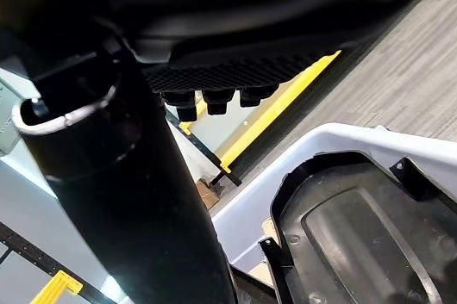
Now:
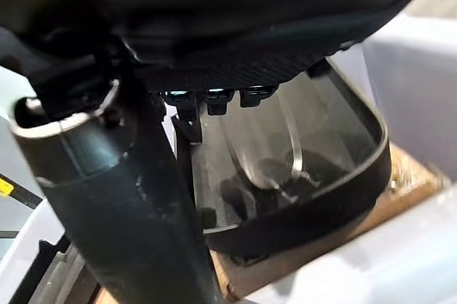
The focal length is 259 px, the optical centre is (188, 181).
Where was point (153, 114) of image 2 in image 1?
on the gripper
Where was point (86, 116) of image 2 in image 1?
moved
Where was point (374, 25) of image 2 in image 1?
on the gripper
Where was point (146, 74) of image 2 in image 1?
on the gripper
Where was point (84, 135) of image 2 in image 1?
moved
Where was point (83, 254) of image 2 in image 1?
on the gripper
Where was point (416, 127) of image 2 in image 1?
out of view
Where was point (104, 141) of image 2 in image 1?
moved
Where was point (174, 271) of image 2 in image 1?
on the gripper
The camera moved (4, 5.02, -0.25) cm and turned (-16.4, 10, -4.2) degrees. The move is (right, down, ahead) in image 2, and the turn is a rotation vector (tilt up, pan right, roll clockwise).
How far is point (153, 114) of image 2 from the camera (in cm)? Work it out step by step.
In image 1: it moves with the camera, so can't triangulate
Depth ≈ 6.3 cm
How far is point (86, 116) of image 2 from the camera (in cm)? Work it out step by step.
In image 1: it moved, so can't triangulate
Depth ≈ 5.1 cm
